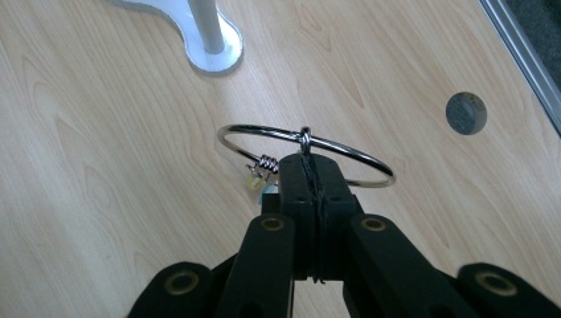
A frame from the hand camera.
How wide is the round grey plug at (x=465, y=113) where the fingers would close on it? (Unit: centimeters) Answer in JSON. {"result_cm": 4.7}
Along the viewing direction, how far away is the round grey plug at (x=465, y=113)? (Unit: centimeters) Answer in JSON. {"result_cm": 32.2}
